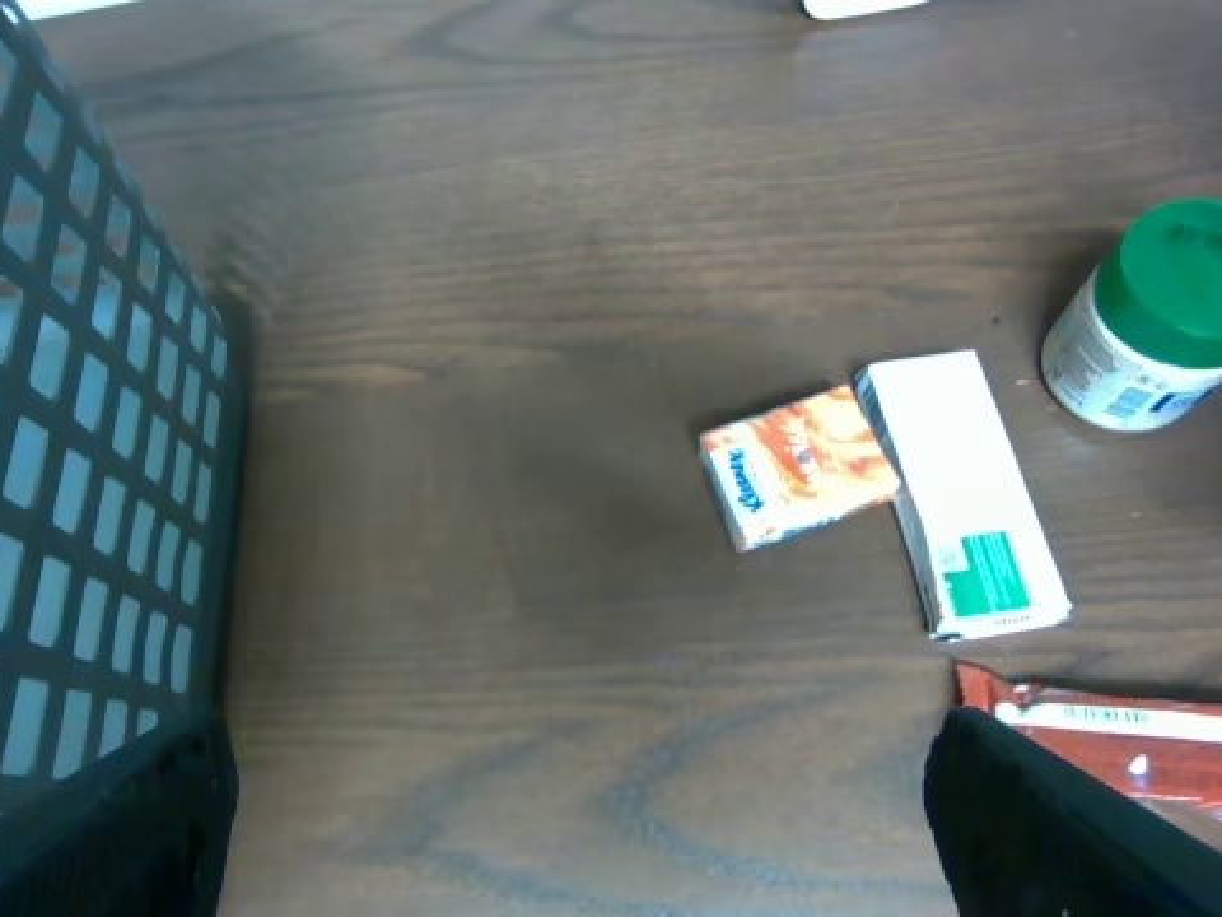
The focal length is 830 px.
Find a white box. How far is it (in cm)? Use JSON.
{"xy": [971, 531], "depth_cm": 34.5}
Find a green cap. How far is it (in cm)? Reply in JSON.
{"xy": [1202, 276], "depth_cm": 31.4}
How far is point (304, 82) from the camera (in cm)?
53.4
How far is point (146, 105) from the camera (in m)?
0.544
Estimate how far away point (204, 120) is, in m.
0.532
